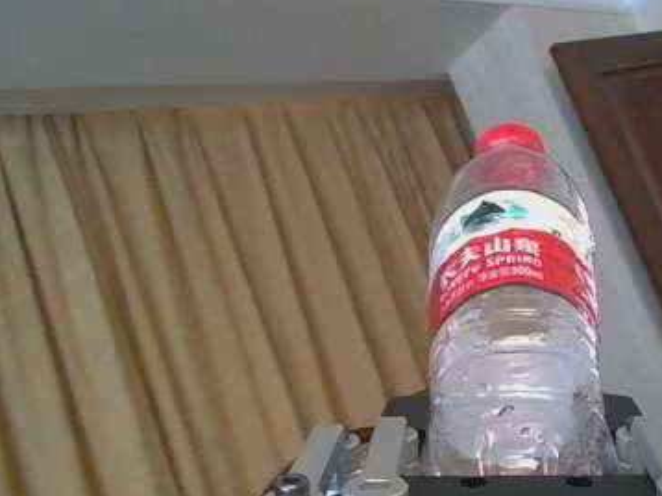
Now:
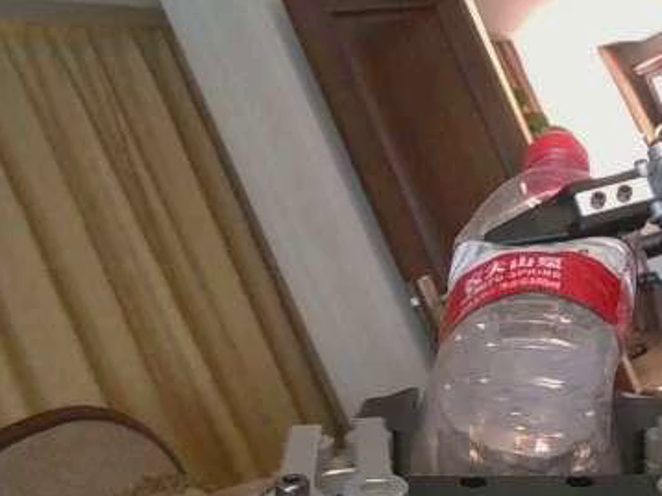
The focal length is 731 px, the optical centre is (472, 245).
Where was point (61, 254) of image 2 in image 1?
[365, 295]
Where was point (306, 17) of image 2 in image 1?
[577, 79]
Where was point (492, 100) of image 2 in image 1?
out of view
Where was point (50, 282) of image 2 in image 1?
[357, 319]
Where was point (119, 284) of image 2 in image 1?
[409, 323]
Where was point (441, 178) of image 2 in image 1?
out of view
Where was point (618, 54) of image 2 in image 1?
out of view
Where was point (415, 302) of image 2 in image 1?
out of view
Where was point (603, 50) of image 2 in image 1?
out of view
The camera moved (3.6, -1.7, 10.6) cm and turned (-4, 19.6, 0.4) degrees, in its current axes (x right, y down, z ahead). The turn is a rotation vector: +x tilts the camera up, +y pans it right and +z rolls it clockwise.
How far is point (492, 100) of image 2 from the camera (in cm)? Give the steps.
Same point in image 1: out of view, so can't triangulate
Estimated depth ≈ 277.9 cm
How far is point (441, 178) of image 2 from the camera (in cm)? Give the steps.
Same point in image 1: out of view, so can't triangulate
Estimated depth ≈ 244.7 cm
